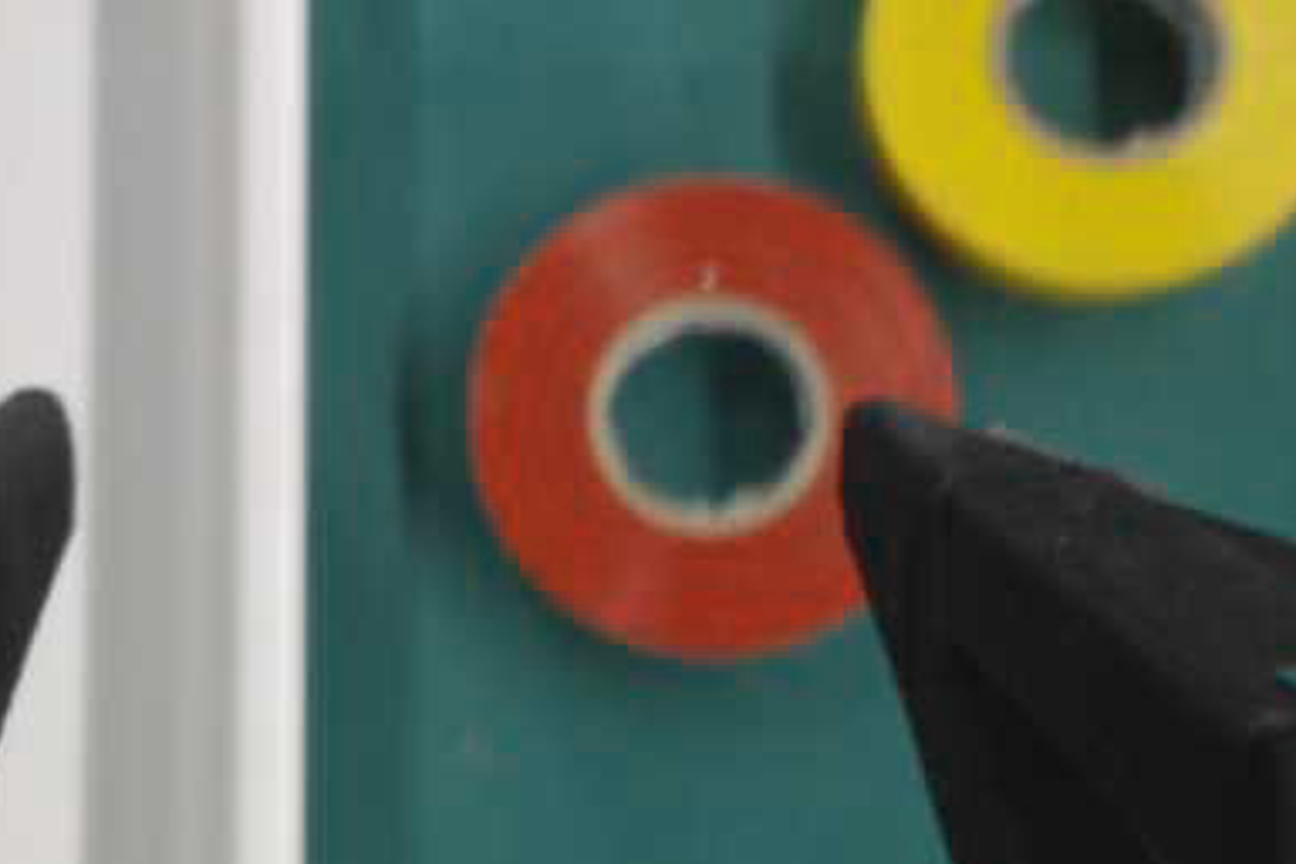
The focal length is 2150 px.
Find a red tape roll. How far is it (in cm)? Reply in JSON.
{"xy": [730, 578], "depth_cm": 33.0}
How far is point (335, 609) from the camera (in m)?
0.351
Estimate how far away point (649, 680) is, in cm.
34.7
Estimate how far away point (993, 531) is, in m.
0.132
